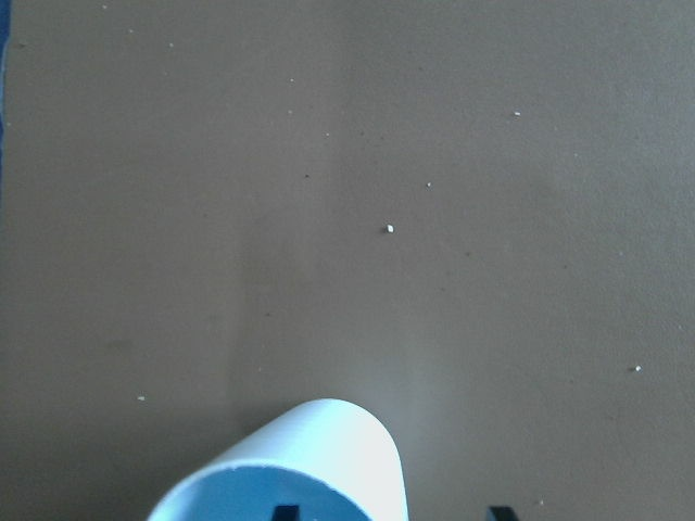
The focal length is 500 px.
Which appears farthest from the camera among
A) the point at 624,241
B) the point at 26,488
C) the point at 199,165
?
the point at 26,488

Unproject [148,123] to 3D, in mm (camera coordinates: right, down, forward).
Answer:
(-89, -60, 222)

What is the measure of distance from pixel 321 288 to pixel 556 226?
9.7 centimetres

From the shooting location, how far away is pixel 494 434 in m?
0.204

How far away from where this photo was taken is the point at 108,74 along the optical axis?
8.82 inches

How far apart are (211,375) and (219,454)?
0.036m

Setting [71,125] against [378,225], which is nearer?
[378,225]

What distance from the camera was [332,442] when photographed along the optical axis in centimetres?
16.4

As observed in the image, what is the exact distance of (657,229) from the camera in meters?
0.191

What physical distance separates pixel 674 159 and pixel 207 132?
0.187 metres

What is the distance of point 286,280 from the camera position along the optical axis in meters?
0.215

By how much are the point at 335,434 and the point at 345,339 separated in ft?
0.158

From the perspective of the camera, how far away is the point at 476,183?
0.200m

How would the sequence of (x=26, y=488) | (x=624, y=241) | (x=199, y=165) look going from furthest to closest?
(x=26, y=488) > (x=199, y=165) > (x=624, y=241)

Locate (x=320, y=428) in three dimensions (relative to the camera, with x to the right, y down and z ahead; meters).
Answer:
(-0.010, 0.059, 0.174)

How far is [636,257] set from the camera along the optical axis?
19.2cm

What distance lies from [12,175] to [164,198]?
78 millimetres

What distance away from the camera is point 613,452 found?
0.197 meters

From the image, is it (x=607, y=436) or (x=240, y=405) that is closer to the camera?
(x=607, y=436)

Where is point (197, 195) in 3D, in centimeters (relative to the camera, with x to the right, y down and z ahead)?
(-6.6, -2.8, 22.0)

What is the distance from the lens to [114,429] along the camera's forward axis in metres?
0.231

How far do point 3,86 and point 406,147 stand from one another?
19.0 cm

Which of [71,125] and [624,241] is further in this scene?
[71,125]
